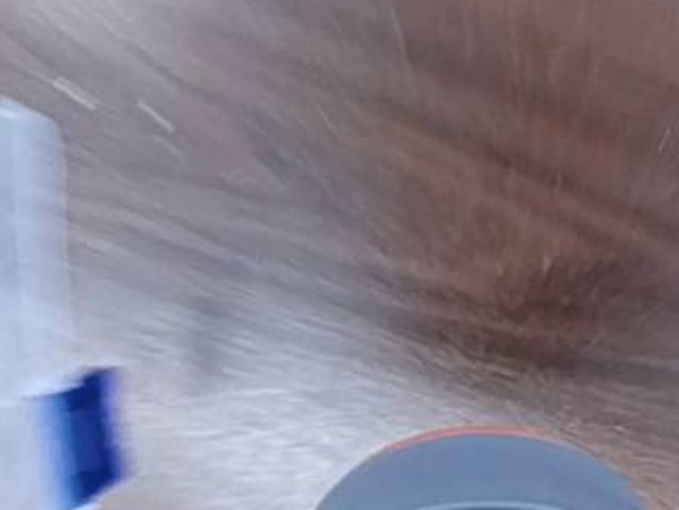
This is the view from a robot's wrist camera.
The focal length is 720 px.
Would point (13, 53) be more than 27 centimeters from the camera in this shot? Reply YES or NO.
NO

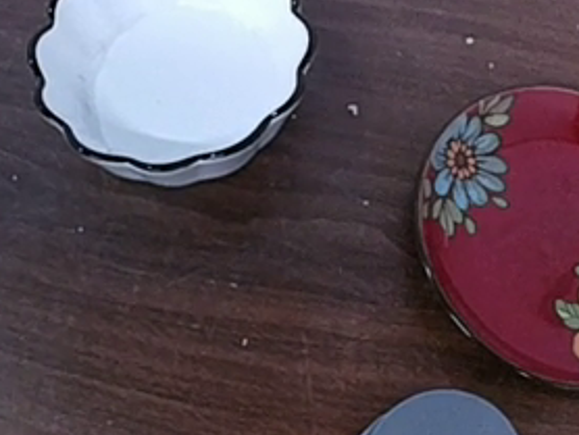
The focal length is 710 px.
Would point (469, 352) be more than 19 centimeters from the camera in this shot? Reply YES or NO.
YES

